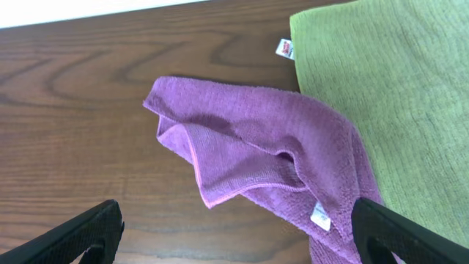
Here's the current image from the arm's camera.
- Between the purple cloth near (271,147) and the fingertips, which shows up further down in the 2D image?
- The fingertips.
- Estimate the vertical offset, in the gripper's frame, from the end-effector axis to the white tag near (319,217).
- 3.4 inches down.
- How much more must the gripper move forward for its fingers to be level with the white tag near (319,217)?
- 3.5 inches.
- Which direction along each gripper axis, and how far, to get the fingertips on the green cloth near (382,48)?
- 6.9 inches right, then 1.7 inches up, then 8.8 inches forward.
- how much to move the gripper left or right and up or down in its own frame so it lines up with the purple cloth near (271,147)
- 1.6 inches right, then 2.1 inches down.
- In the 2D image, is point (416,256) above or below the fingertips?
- Below.
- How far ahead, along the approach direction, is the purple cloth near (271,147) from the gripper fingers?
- 6.2 inches.
